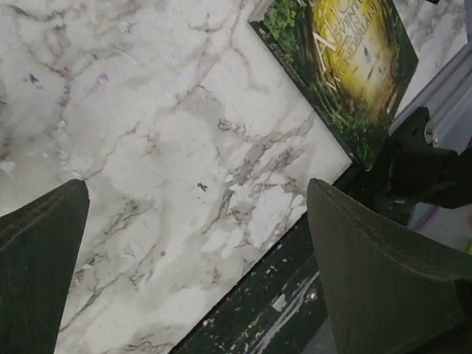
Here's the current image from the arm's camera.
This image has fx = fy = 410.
Prompt: How far is the green book at (339, 38) laterally from where the fingertips are?
1: 4.7 in right
2: 4.7 in left
Response: 1

Prompt: Measured only along the gripper's pointing direction, how far away from the fingertips is the green book at (339, 38)?
1: 5.1 in
2: 8.6 in
Response: 2

